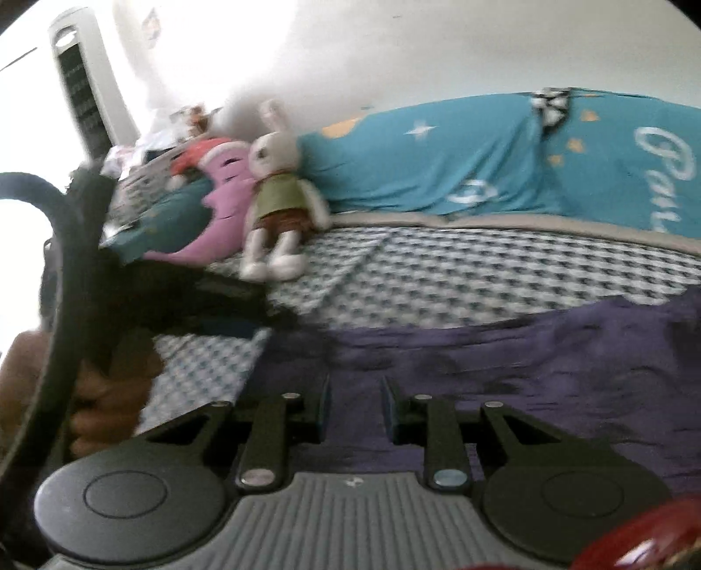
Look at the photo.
1. How far off is the spot at pixel (210, 79) from whoever took this picture? (Unit: cm) Round it.
79 cm
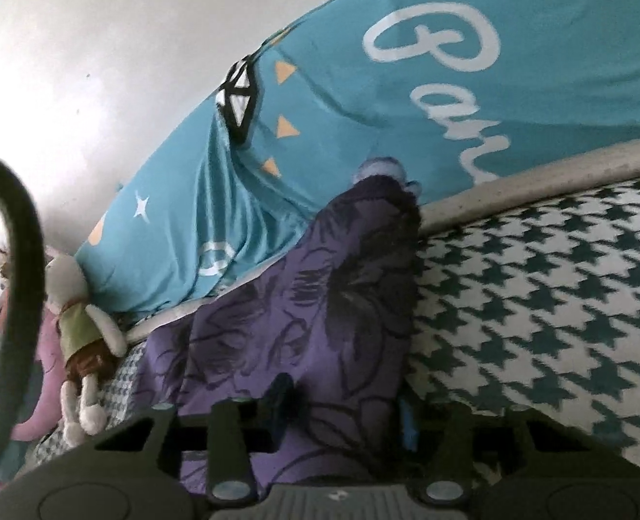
2. How far off is the spot at pixel (170, 58) from whoever took this picture? (Unit: cm) Round it.
37 cm
